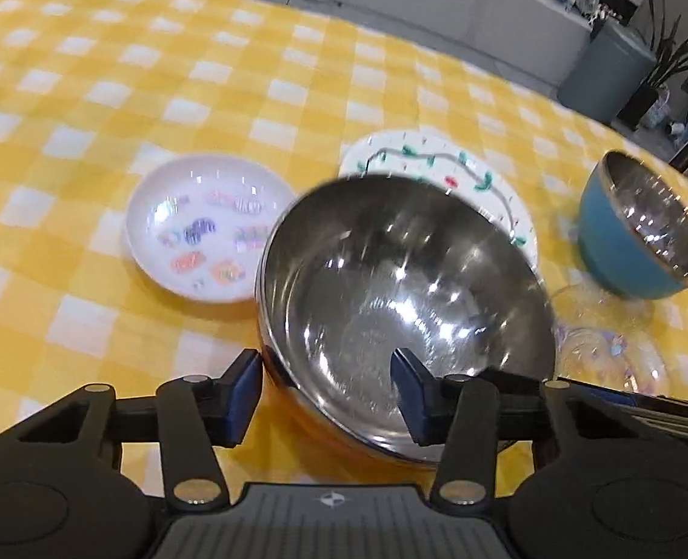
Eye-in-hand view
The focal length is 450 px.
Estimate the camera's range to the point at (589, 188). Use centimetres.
Its depth is about 30.3 centimetres.
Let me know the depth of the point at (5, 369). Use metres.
Roughly 0.170 metres from the viewpoint.
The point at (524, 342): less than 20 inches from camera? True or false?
True
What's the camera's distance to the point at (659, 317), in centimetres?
Looks like 34.4 centimetres.
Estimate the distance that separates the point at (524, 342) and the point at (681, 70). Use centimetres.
213.2 centimetres or so.
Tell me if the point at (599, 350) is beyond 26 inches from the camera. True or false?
False
